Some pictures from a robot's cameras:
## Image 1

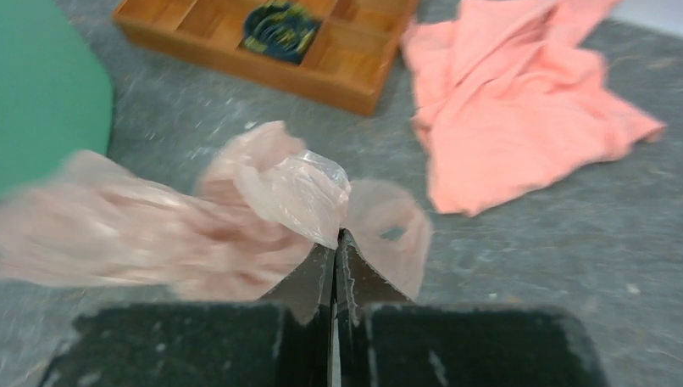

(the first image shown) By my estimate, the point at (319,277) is 9.4 cm from the camera.
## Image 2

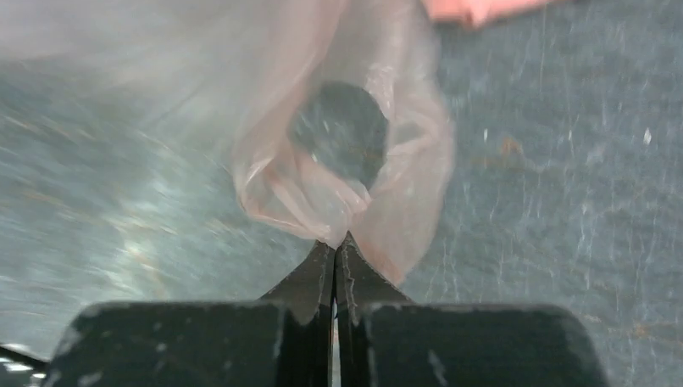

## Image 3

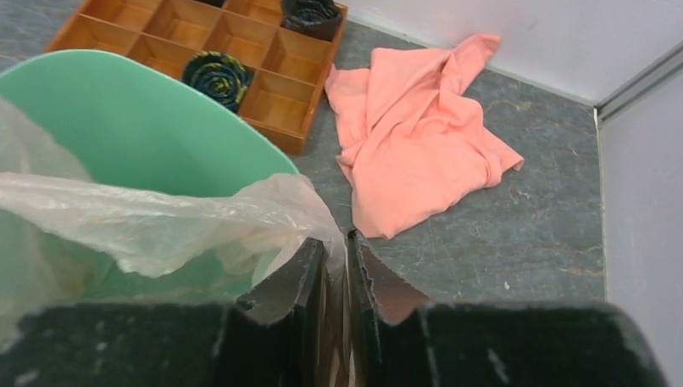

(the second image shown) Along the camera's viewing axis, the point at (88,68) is 24.5 cm out.
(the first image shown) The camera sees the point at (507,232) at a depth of 39.1 cm.
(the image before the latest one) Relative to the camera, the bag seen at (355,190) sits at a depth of 26.4 cm.
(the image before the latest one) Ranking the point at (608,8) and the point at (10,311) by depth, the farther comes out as the point at (608,8).
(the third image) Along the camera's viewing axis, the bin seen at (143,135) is 26.4 cm out.
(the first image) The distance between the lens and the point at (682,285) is 37.2 cm.
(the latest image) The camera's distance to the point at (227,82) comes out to 48.7 cm.
